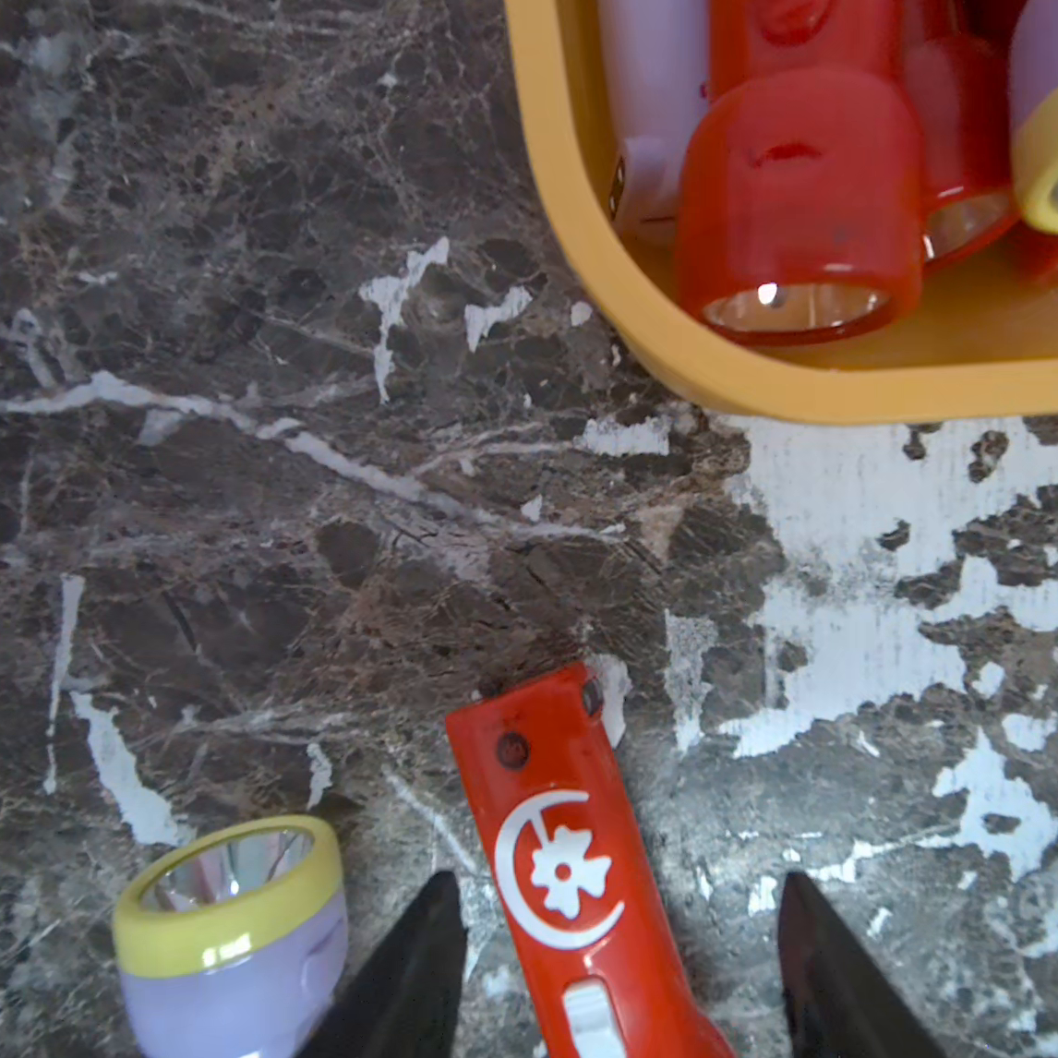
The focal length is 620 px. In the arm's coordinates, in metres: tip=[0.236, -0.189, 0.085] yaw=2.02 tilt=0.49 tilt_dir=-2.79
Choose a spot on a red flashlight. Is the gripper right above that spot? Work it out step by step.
Red flashlight: pixel (800, 171)
Spot straight below the gripper: (610, 802)
Offset right in the image ~ 0.030 m
Offset up in the image ~ 0.109 m
Image right, in the arm's axes = (cos(yaw), sin(yaw)) = (cos(2.02), sin(2.02)) = (-0.434, 0.901)
Image up, in the arm's axes = (-sin(yaw), cos(yaw)) = (-0.901, -0.434)
Move = offset right * image right + offset up * image up = 0.030 * (-0.434, 0.901) + 0.109 * (-0.901, -0.434) = (-0.111, -0.020) m
Target = tip + move = (0.236, -0.189) + (-0.111, -0.020) = (0.125, -0.209) m
Length of the move = sqrt((-0.111)**2 + (-0.020)**2) = 0.113 m
Lined up (within 0.02 m)? 0.113 >= 0.02, so no
